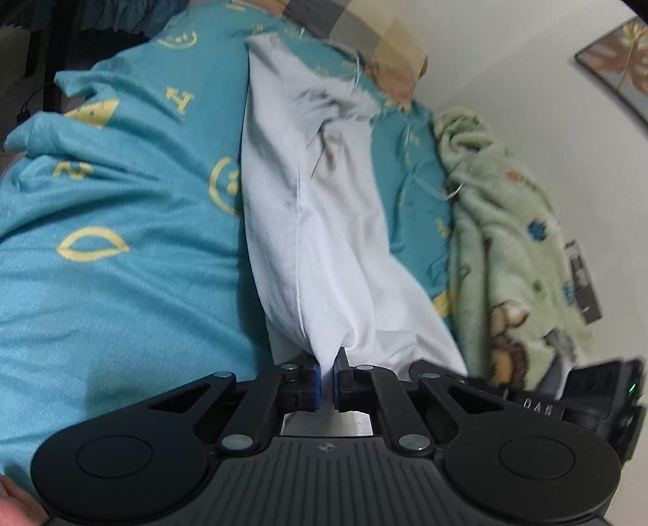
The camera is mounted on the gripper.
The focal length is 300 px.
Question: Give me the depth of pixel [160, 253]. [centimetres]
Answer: Somewhere near 21.4 cm.

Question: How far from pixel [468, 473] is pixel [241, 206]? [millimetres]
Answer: About 286 mm.

